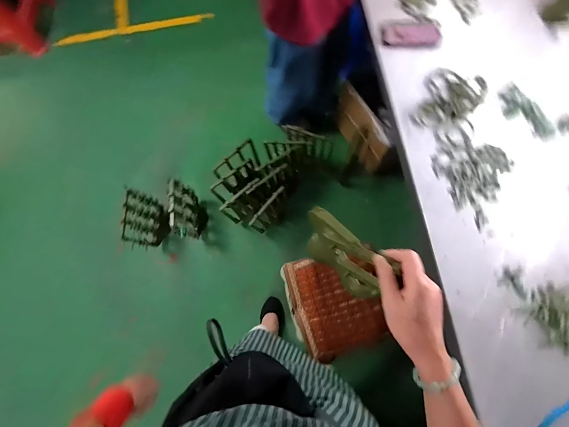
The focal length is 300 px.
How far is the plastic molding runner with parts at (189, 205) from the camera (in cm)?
137.4
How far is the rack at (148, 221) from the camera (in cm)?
140.0
